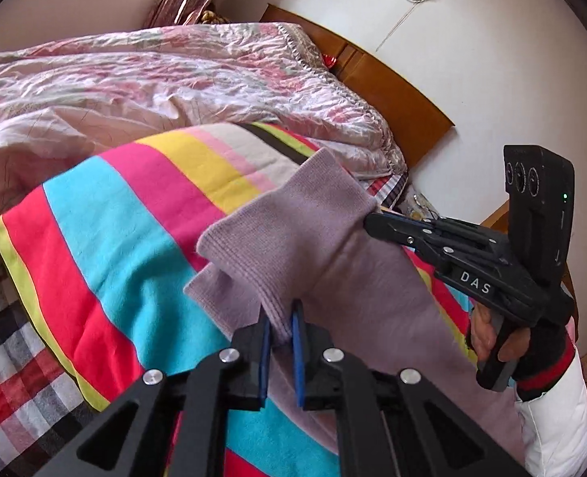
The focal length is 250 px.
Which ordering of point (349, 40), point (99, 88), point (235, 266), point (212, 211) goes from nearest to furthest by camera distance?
1. point (235, 266)
2. point (212, 211)
3. point (99, 88)
4. point (349, 40)

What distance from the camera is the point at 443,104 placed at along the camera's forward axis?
114.9 cm

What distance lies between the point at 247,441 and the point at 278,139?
34.1cm

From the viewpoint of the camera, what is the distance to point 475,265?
0.370 ft

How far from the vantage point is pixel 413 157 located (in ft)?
4.517

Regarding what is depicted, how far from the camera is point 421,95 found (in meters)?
1.159

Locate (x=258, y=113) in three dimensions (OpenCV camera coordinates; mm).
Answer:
(-74, -275, 496)

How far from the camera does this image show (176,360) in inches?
4.86

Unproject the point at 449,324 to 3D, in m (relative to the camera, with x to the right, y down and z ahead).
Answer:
(0.252, 0.135, 0.325)

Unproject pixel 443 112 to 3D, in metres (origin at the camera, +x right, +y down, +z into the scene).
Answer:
(0.923, -0.774, 1.176)

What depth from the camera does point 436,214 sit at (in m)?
1.369

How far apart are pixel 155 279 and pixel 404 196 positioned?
1302 millimetres

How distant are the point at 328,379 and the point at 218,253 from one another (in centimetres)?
8.6

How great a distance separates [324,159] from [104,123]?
365 mm

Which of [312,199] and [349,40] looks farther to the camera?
[349,40]

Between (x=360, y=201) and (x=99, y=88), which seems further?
(x=99, y=88)

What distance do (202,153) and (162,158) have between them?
39 mm

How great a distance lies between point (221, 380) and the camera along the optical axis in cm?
6.4

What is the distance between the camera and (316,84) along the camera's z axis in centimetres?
111.6

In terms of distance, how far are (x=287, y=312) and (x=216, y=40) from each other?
1347 mm

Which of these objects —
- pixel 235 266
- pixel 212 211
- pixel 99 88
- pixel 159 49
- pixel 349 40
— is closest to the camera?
pixel 235 266

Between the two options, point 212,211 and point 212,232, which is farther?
point 212,211

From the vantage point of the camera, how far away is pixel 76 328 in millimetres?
111
